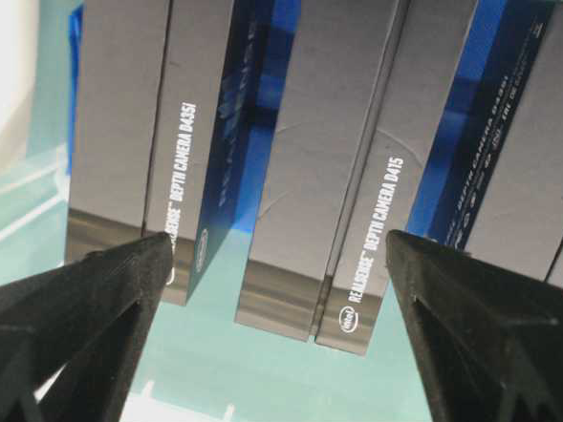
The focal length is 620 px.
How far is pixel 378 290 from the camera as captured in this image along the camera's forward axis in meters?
0.233

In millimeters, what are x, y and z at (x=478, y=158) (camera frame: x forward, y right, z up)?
(238, 75, 20)

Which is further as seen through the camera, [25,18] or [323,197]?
[25,18]

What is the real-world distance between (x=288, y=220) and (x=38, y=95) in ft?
0.456

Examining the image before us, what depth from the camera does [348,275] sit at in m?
0.232

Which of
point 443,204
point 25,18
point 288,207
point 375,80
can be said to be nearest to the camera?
point 375,80

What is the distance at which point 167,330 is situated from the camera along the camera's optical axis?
40.0cm

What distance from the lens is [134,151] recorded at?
22.9 centimetres

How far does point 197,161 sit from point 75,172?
0.157 feet

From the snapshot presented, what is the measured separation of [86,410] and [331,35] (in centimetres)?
13.8

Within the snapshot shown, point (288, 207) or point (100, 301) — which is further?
point (288, 207)

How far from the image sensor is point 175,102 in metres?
0.221

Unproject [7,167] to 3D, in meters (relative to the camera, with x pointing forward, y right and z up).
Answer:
(0.280, -0.124, 0.020)

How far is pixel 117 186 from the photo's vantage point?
235 millimetres

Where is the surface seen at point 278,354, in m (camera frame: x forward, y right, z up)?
(0.390, -0.002, -0.091)

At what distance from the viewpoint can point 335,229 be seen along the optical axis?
22.7 centimetres

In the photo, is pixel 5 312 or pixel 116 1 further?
pixel 116 1

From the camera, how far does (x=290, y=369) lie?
393 millimetres

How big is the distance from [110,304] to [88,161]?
0.434 feet

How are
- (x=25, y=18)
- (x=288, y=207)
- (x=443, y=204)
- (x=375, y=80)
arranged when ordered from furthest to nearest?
1. (x=443, y=204)
2. (x=25, y=18)
3. (x=288, y=207)
4. (x=375, y=80)

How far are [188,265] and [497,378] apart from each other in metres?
0.168

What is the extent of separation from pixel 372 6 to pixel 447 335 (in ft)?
0.374

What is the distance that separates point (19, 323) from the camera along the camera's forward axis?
0.298 ft
